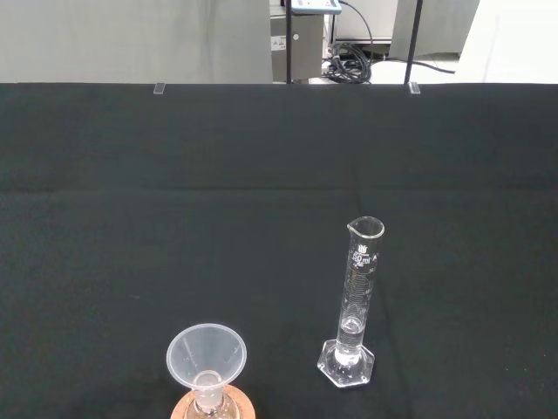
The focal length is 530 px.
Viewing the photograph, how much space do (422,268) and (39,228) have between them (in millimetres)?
509

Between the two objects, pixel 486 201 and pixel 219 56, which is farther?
pixel 219 56

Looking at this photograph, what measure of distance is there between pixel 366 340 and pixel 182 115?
55.1 centimetres

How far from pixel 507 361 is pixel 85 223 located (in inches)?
21.83

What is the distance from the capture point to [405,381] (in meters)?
0.56

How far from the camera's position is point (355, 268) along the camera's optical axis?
46.4 centimetres

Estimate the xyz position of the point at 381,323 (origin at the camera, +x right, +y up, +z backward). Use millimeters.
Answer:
(115, -130, -613)

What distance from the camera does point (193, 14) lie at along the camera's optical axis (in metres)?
1.81

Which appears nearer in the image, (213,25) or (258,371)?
(258,371)

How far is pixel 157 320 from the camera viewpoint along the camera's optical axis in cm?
61.0

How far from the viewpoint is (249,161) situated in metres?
0.85

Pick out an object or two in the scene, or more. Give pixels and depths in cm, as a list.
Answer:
- cylinder (356,305): 49.7 cm

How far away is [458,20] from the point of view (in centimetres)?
268.0

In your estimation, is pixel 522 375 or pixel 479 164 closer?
pixel 522 375

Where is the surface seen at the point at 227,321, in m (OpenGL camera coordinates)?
(-0.061, -0.128, -0.610)

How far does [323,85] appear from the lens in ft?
3.45

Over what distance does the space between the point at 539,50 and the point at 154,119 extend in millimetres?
1087

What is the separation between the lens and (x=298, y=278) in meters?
0.66
